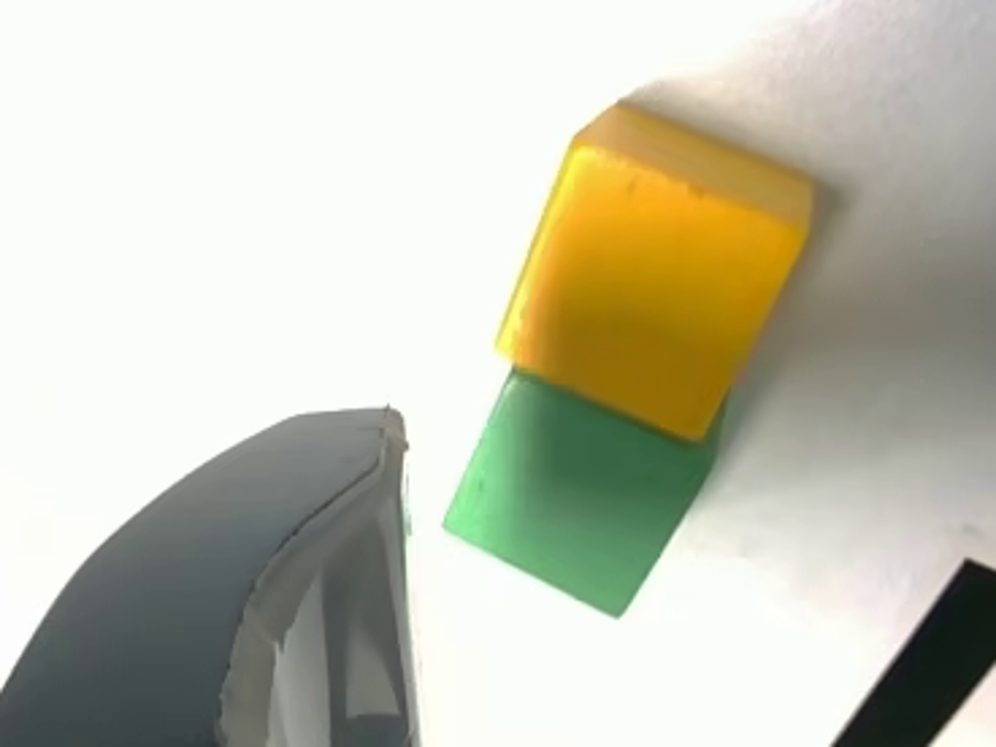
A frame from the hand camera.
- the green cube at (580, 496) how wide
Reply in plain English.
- Looks like 4.0 cm.
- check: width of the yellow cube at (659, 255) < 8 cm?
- yes
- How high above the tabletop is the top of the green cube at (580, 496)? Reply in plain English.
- It reaches 3.7 cm.
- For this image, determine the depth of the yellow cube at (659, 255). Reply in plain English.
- The depth is 17.3 cm.
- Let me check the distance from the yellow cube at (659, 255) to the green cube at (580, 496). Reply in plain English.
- I'd say 4.9 cm.
